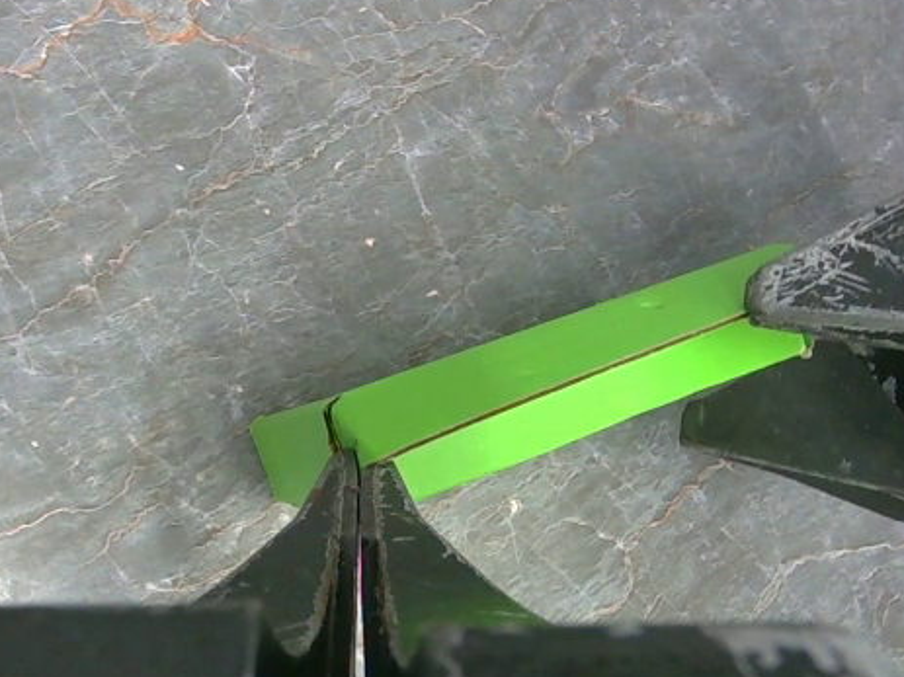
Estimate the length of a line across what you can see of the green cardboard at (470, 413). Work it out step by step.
Actual span ≈ 12.8 cm
Endpoints: (270, 481), (746, 321)
Span in pixels = √((746 - 270)² + (481 - 321)²) = 502 px
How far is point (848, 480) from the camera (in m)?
0.200
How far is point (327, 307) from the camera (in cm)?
23.8
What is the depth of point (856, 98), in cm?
31.9
